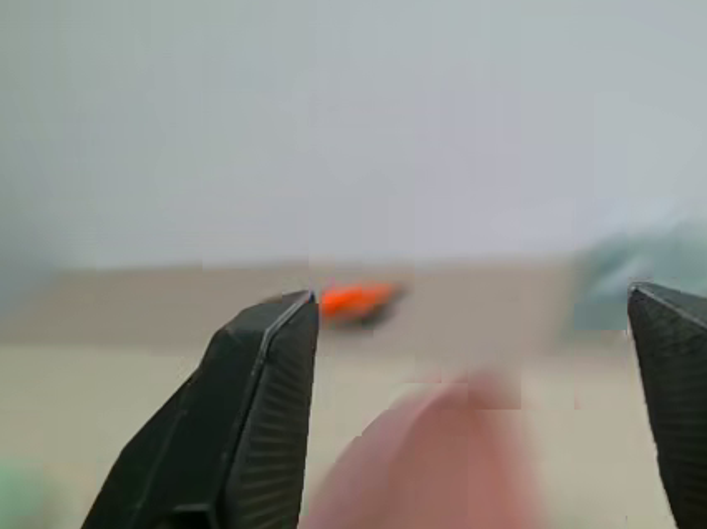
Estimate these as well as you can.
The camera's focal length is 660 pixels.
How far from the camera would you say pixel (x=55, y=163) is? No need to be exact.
approx. 0.86 m
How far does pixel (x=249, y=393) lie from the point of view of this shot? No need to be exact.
approx. 0.07 m
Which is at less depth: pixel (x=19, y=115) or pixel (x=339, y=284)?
pixel (x=339, y=284)
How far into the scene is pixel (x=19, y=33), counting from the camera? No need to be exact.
approx. 0.82 m
